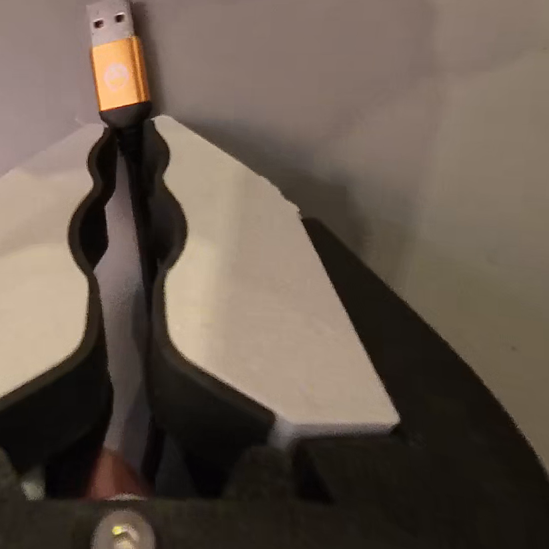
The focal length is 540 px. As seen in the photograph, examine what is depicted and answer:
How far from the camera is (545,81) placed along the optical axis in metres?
0.14

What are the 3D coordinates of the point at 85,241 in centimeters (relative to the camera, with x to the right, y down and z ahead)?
(-3.4, -0.6, 9.2)

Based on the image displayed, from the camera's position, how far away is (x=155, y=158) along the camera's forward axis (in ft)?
0.38

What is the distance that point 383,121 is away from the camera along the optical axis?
14.0 centimetres

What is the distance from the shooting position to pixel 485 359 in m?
0.15

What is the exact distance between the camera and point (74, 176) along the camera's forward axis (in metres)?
0.10

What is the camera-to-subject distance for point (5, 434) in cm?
6.4

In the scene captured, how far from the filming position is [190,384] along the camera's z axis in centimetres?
7.1

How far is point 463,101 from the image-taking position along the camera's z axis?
14.0 centimetres

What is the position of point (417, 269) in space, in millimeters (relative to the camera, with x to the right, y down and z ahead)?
(32, -3, 145)

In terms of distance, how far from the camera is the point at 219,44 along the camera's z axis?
0.14 meters
